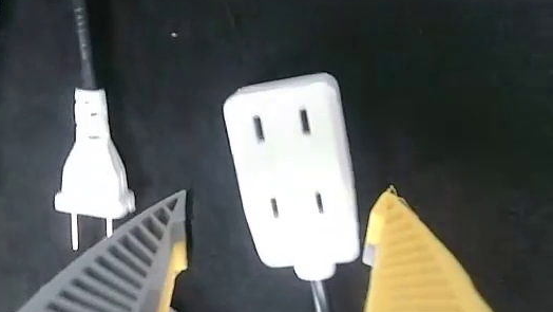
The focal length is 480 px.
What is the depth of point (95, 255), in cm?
10.1
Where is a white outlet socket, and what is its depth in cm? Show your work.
Position in the image: (296, 168)
Edge pixels: (277, 80), (313, 279)
Span in pixels = √((313 − 277)² + (279 − 80)²) = 202 px
Actual span ≈ 5.9 cm
Distance = focal length × actual span / span in pixels = 480 × 5.9 / 202 = 14.0 cm
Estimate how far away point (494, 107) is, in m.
0.134
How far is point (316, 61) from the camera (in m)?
0.144
